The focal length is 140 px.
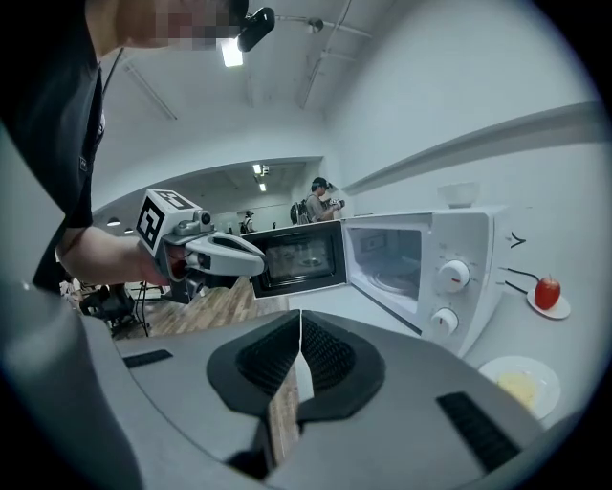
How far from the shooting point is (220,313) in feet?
5.882

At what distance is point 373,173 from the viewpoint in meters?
1.634

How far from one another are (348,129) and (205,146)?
244.2 cm

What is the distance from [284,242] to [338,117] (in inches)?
101.32

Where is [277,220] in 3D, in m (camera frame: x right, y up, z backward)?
(-0.842, 0.694, -4.713)

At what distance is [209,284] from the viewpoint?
0.205 meters

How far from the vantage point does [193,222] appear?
17.8cm

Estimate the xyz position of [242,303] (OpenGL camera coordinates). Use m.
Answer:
(-0.942, -0.967, -2.049)

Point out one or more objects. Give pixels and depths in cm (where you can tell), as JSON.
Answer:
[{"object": "microwave", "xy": [421, 268], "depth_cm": 22.5}, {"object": "yellow plate", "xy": [521, 383]}]

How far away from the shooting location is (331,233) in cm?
50.2

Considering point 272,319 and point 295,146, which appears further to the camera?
point 295,146

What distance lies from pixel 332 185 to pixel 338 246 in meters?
2.313

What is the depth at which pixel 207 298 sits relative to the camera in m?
2.325

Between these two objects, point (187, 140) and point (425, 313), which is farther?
point (187, 140)

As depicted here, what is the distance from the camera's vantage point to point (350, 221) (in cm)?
45.6

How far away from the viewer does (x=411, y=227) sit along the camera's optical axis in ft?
0.760

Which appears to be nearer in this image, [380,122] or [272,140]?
[380,122]

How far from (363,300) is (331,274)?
15.5cm
